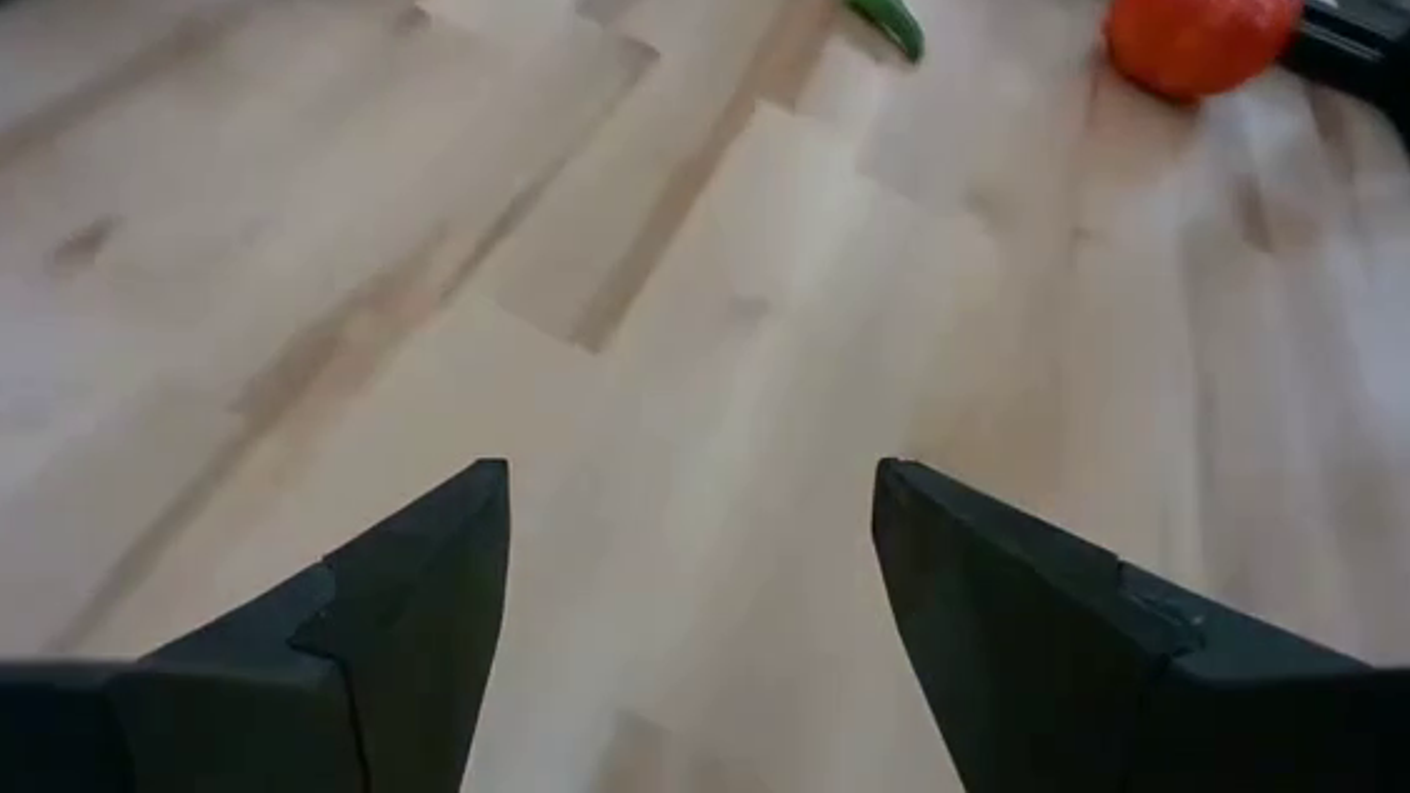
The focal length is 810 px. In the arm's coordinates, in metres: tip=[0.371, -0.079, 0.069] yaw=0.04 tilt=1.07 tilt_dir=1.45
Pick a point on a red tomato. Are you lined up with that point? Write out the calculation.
Red tomato: at (1206, 13)
Where the gripper would land if it went straight down: (567, 675)
Error right in the image ≈ 0.278 m
Error up in the image ≈ 0.305 m
Image right, in the arm's axes = (cos(yaw), sin(yaw)) = (cos(0.04), sin(0.04)) = (0.999, 0.040)
Image up, in the arm's axes = (-sin(yaw), cos(yaw)) = (-0.040, 0.999)
Move = error right × image right + error up × image up = 0.278 × (0.999, 0.040) + 0.305 × (-0.040, 0.999) = (0.266, 0.316) m
New position = tip + move = (0.371, -0.079) + (0.266, 0.316) = (0.637, 0.237) m
Distance to move = √(0.266² + 0.316²) = 0.413 m
Lined up (within 0.02 m)? 0.413 ≥ 0.02, so no
